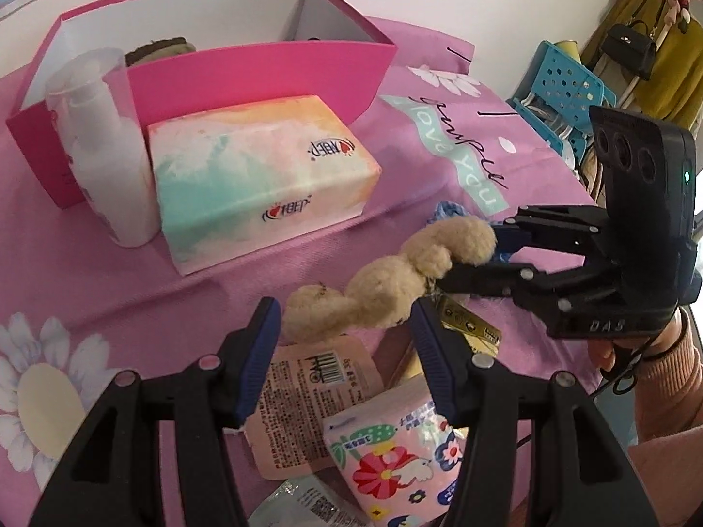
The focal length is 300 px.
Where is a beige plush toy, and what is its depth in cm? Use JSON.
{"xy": [379, 296], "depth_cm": 13.3}
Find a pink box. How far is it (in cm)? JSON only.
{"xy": [249, 29], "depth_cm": 27.7}
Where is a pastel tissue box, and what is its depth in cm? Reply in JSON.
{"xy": [247, 178], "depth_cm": 13.9}
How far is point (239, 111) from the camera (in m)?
0.166
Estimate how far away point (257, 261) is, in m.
0.175
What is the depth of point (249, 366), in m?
0.077
